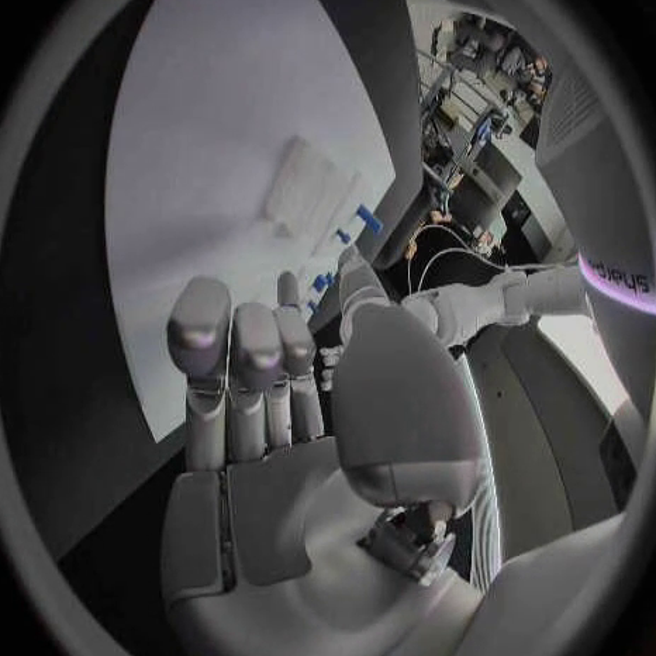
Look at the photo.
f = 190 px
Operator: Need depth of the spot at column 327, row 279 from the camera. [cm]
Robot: About 32.8 centimetres.
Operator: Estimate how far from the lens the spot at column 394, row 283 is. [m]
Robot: About 2.799 metres.
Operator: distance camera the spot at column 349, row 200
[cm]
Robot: About 22.2 centimetres.
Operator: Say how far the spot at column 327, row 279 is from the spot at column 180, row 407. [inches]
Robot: About 10.9 inches.
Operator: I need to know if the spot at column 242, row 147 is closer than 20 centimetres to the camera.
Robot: Yes.
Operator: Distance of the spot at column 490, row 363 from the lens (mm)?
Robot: About 2093 millimetres.
